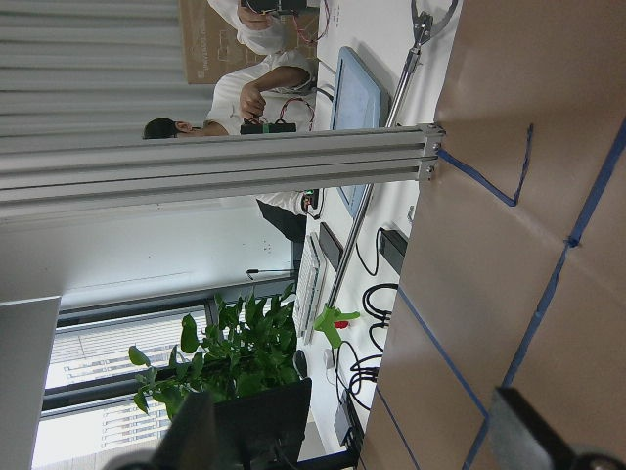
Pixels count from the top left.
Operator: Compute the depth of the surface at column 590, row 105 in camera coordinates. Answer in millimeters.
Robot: 360 mm
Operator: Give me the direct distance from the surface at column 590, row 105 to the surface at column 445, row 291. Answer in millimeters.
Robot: 293 mm
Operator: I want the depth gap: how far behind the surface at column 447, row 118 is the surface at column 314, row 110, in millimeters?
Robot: 780 mm
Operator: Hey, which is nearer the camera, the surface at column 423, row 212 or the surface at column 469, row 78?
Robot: the surface at column 469, row 78
